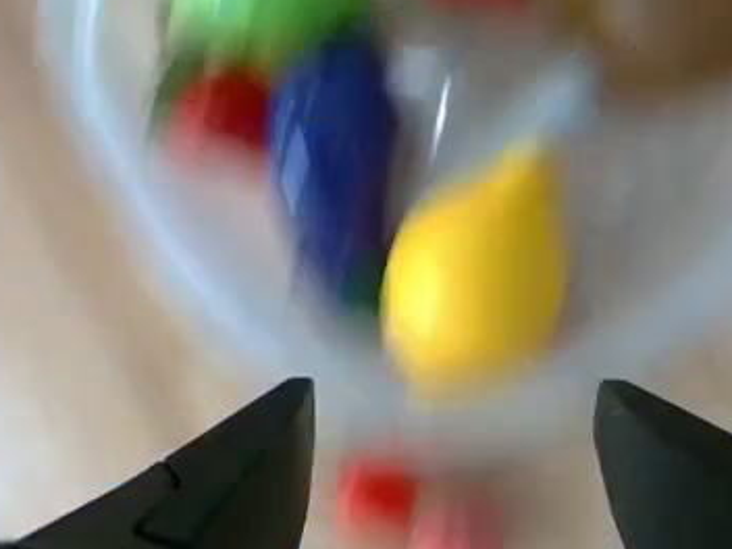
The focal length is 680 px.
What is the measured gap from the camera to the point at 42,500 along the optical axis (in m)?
0.229

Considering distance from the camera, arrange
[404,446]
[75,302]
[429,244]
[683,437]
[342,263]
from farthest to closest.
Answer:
[75,302] → [404,446] → [342,263] → [429,244] → [683,437]

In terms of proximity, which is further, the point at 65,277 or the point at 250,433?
the point at 65,277

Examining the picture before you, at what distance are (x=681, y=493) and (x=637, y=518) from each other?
14mm

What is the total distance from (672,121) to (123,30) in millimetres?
166

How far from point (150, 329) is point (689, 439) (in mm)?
175

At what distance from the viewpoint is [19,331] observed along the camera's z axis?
0.751 feet

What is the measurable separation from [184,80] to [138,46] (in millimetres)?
54

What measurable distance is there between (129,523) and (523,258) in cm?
10.8

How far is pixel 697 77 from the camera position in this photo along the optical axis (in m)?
0.152

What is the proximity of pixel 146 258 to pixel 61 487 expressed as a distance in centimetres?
8.3

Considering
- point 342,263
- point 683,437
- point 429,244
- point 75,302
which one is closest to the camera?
point 683,437

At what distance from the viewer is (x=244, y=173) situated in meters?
0.209

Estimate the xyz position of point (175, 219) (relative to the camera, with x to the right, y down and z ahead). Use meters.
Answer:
(-0.059, -0.017, 0.215)

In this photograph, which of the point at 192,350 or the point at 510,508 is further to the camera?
the point at 192,350

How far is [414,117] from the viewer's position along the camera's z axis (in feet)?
0.605

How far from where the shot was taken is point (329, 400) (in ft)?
0.673

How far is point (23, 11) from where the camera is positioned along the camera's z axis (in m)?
0.225

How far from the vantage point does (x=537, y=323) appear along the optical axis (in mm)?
154

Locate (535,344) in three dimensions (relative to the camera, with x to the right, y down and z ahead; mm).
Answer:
(40, 16, 156)

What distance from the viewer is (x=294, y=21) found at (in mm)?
164

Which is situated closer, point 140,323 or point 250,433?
point 250,433

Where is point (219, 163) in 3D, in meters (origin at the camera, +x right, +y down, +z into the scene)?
(-0.044, -0.034, 0.210)
